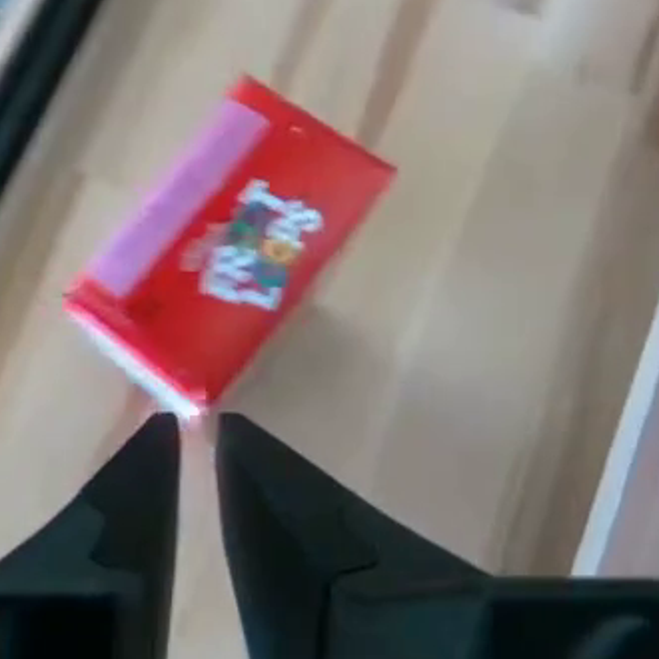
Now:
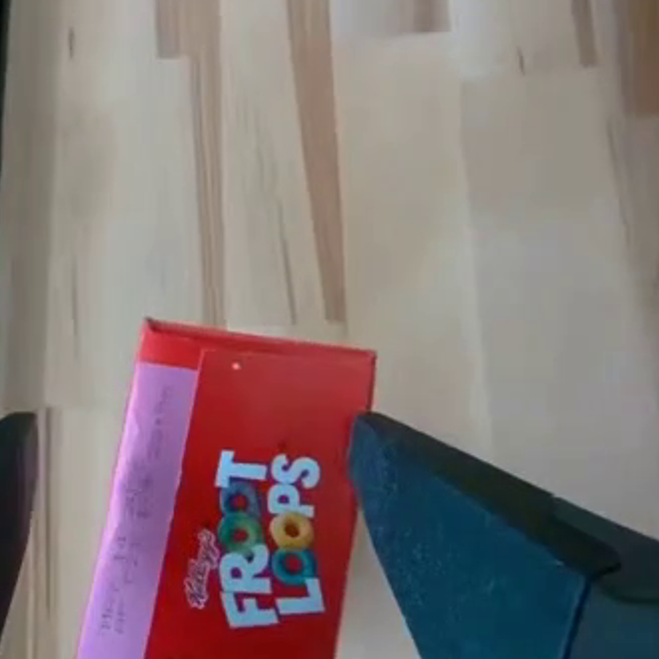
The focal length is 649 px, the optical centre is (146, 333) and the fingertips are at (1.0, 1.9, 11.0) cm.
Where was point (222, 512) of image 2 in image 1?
[234, 218]
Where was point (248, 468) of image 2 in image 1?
[270, 198]
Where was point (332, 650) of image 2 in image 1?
[265, 336]
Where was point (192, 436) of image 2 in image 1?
[240, 160]
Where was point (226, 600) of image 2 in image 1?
[209, 274]
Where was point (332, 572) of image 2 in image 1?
[294, 289]
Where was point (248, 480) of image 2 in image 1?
[265, 206]
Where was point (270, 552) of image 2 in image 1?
[258, 257]
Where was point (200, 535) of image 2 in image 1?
[211, 225]
